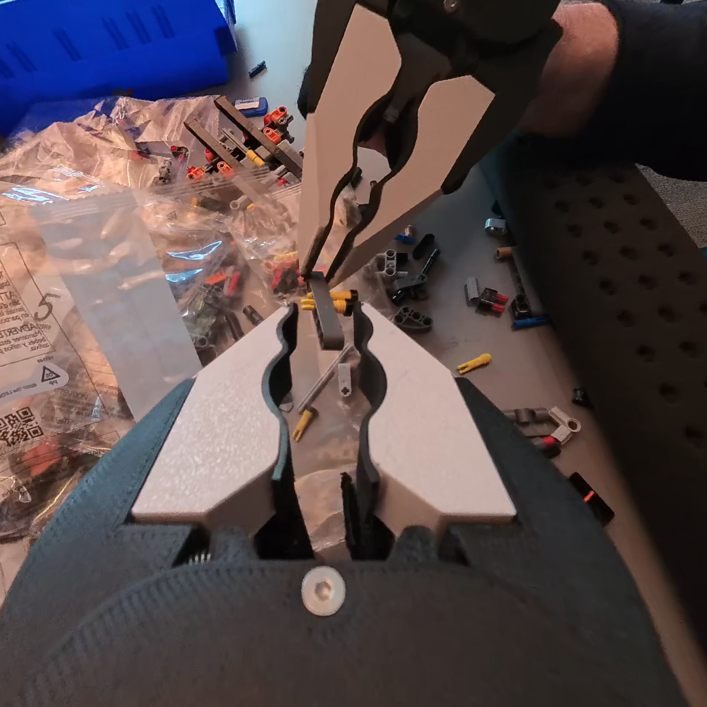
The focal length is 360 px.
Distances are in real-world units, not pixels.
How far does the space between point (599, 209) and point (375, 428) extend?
0.817 ft

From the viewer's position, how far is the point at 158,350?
173 millimetres

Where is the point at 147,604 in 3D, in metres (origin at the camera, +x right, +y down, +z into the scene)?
(-0.028, 0.034, 0.047)

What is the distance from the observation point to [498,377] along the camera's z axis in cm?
22.4

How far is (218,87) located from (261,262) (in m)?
0.26

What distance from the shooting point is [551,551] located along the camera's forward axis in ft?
0.20

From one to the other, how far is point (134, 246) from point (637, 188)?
0.31 meters

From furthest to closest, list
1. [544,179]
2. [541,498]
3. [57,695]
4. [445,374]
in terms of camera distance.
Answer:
[544,179]
[445,374]
[541,498]
[57,695]

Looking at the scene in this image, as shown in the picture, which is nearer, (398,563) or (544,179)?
(398,563)

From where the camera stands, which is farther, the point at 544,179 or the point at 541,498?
the point at 544,179

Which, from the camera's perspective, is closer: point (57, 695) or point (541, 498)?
point (57, 695)

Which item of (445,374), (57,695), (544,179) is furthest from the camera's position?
(544,179)

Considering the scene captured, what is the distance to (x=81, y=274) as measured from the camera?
14.8cm

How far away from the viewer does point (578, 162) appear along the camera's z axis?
261 millimetres

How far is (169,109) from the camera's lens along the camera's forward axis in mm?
313

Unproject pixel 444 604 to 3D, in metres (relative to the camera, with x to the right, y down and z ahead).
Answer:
(0.012, 0.034, 0.050)

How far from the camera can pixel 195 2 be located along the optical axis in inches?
11.76

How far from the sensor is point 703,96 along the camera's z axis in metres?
0.23

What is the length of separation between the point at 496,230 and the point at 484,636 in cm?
26.4

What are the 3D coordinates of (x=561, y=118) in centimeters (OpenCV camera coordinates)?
(13.4, -15.5, 24.1)

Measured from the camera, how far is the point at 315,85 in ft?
0.44

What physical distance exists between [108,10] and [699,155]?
0.48 m

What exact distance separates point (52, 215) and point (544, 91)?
0.913 ft
